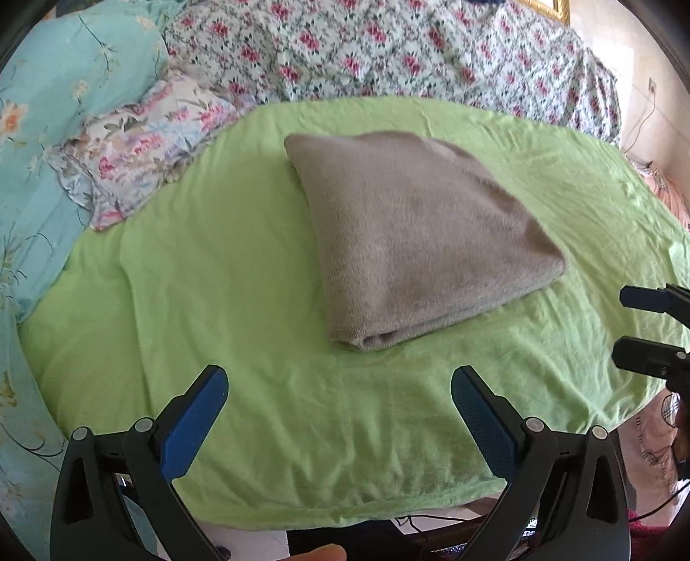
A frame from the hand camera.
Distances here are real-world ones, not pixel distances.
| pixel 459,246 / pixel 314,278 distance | 13.7 cm |
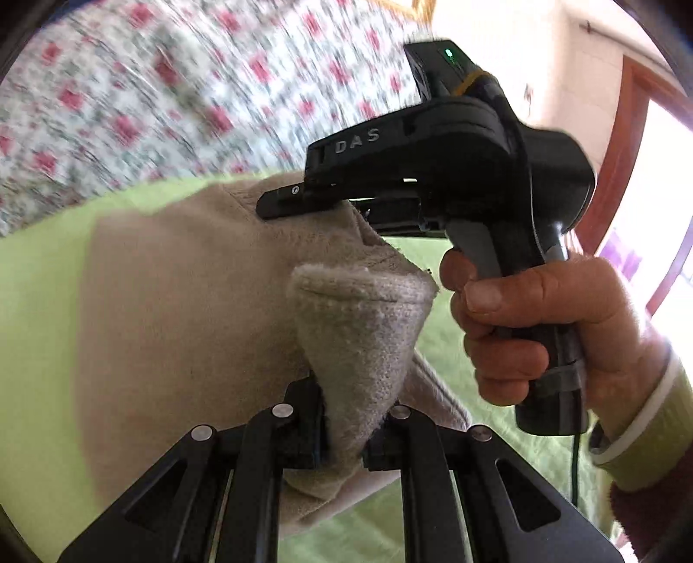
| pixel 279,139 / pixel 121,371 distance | 41.2 cm |
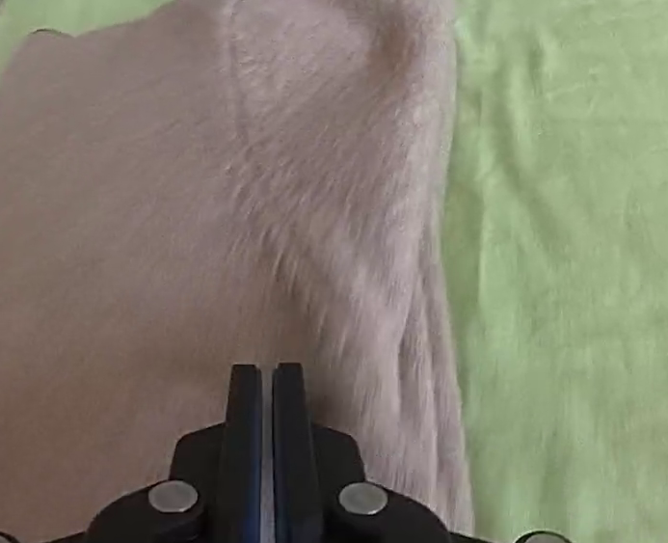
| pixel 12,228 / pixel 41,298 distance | 3.9 cm |
